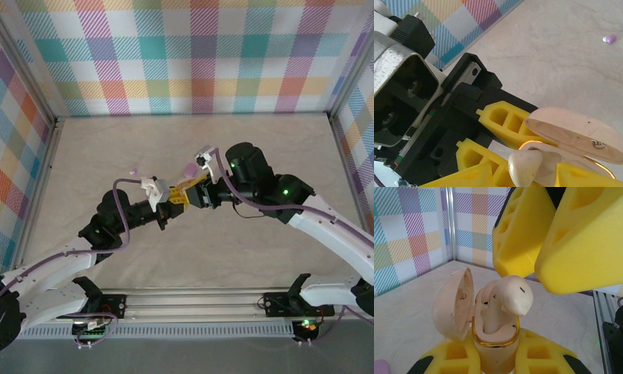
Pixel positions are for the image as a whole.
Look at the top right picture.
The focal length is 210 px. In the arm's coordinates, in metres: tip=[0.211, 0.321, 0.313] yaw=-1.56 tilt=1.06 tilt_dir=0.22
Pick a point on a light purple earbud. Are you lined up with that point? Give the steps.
Light purple earbud: at (610, 39)
Where the gripper would land, going straight down: (527, 176)
Gap right in the picture ≈ 0.100 m
Gap up in the picture ≈ 0.323 m
Picture right, in the arm's axes = (cos(yaw), sin(yaw)) = (cos(-1.56), sin(-1.56)) = (0.011, -1.000)
Picture up, in the arm's axes = (-sin(yaw), cos(yaw)) = (1.000, 0.011)
Move = gap right * picture right + gap up * picture up = 0.100 * (0.011, -1.000) + 0.323 * (1.000, 0.011) = (0.324, -0.096) m
Target = tip + move = (0.211, 0.321) + (0.324, -0.096) = (0.535, 0.225) m
Length of the move = sqrt(0.324^2 + (-0.096)^2) = 0.338 m
Lined up (within 0.02 m)? 0.338 >= 0.02, so no
